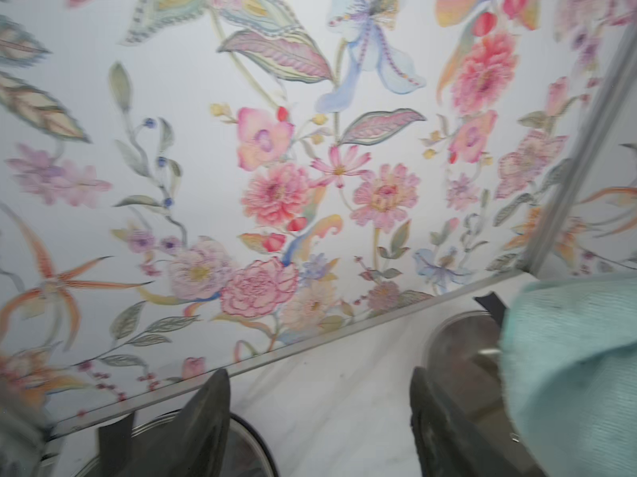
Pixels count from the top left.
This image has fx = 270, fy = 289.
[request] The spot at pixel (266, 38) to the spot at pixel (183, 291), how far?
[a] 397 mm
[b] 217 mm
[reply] a
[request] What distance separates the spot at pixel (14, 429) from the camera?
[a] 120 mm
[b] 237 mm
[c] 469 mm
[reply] c
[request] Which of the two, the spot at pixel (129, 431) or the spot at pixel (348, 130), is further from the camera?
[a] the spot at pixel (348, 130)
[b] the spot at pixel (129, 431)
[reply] a
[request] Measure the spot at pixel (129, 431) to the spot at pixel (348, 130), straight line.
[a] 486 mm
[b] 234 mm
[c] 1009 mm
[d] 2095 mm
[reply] a
